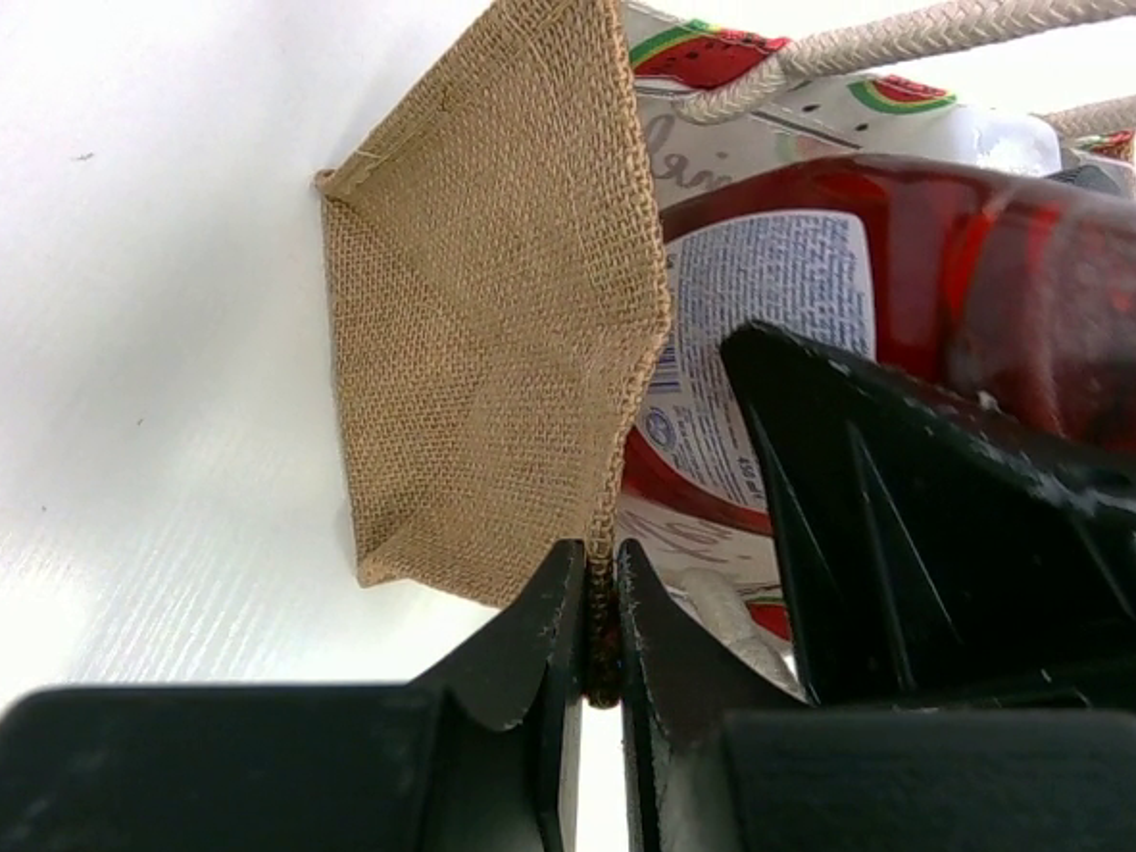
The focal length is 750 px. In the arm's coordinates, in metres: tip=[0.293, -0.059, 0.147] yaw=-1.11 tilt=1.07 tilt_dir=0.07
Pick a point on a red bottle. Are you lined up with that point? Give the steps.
Red bottle: at (1037, 297)
Spot straight below the gripper: (506, 552)
Error right in the picture ~ 0.050 m
Error up in the picture ~ 0.045 m
Picture right, in the arm's axes = (cos(yaw), sin(yaw)) = (cos(-1.11), sin(-1.11)) = (0.445, -0.896)
Picture up, in the arm's axes = (-sin(yaw), cos(yaw)) = (0.896, 0.445)
Move = error right * picture right + error up * picture up = 0.050 * (0.445, -0.896) + 0.045 * (0.896, 0.445) = (0.063, -0.025) m
Target = tip + move = (0.293, -0.059) + (0.063, -0.025) = (0.356, -0.084) m
Length of the move = sqrt(0.063**2 + (-0.025)**2) = 0.068 m
Lined up (within 0.02 m)? 0.068 >= 0.02, so no
